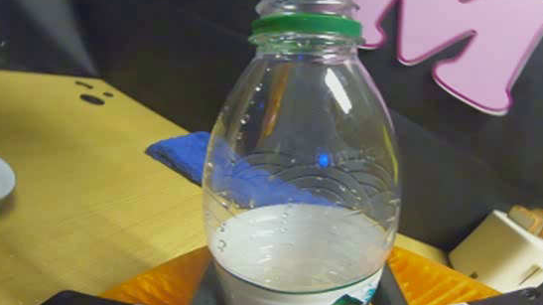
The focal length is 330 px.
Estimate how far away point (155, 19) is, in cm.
60.9
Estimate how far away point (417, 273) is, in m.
0.110
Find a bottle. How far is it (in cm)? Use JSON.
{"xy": [302, 176], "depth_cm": 9.0}
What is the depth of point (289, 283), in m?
0.095
